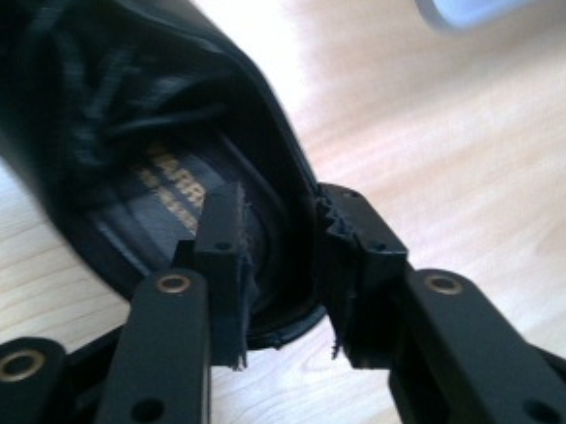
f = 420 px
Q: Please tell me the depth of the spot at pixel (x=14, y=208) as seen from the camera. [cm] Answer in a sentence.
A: From where the picture was taken, the spot at pixel (x=14, y=208) is about 19.3 cm away.
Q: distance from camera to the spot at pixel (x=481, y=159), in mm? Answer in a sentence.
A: The spot at pixel (x=481, y=159) lies at roughly 281 mm from the camera.
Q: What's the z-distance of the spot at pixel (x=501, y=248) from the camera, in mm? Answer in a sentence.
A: The distance between the lens and the spot at pixel (x=501, y=248) is 289 mm.
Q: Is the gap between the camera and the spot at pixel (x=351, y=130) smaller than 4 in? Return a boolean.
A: False
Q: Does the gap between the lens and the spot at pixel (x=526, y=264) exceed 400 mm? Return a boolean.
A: False
